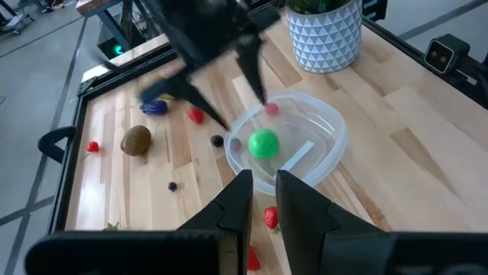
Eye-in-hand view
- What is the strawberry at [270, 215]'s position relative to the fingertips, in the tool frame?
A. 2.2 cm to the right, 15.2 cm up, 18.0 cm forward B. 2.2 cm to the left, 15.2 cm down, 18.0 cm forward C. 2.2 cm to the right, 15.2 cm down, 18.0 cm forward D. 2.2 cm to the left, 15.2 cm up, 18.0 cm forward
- C. 2.2 cm to the right, 15.2 cm down, 18.0 cm forward
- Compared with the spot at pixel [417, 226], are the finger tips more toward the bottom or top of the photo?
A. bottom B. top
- B. top
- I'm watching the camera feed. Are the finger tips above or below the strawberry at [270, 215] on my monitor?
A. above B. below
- A. above
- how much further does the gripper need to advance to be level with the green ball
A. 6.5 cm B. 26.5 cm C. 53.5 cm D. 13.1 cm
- B. 26.5 cm
